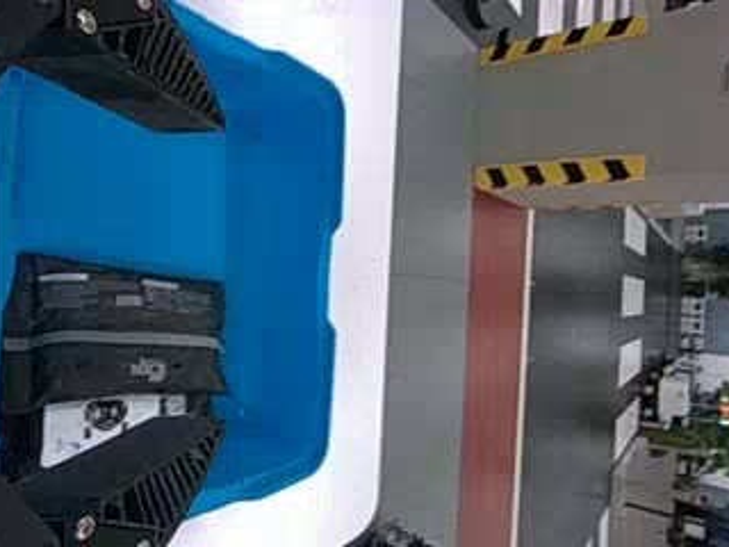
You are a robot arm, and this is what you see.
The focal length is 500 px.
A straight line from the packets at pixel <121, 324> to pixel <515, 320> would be 3.0 metres long.
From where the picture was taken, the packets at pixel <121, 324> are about 0.3 metres away.
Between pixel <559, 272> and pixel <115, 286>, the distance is 3.9 metres.
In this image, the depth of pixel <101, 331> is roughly 0.3 metres.
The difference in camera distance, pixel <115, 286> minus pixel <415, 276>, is -1.8 metres.
